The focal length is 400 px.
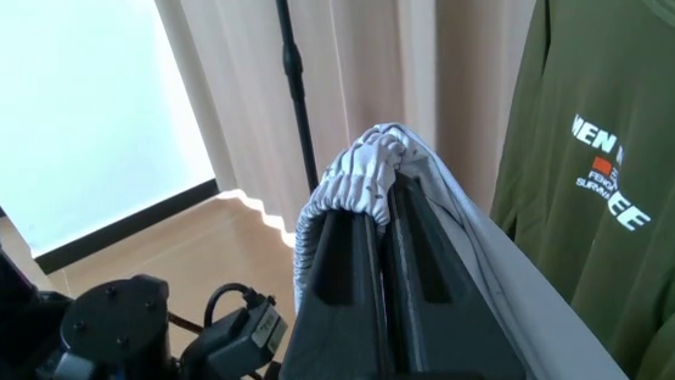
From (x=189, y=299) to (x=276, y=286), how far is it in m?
0.310

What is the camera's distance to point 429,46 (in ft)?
2.021

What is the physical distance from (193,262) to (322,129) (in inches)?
36.13

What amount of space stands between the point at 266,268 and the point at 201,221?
51.5 centimetres

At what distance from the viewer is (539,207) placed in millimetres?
314

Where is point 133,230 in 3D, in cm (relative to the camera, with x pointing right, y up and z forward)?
(-90.3, -18.1, 175.0)

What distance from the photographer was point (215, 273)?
1.440 metres

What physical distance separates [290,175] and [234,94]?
28.1cm

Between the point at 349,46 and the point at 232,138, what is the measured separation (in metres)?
0.590

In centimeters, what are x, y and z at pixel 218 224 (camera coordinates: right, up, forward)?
(-51.2, -15.1, 170.8)

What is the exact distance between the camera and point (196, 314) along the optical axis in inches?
50.97

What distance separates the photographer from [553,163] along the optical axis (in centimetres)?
28.2

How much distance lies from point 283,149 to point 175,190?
0.926m

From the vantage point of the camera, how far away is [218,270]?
1.450 meters

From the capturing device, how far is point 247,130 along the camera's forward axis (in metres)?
1.177

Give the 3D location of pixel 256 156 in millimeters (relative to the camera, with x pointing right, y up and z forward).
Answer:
(-250, 103, 1228)

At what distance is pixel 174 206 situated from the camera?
5.875ft

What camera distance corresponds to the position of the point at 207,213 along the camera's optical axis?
179.9 centimetres
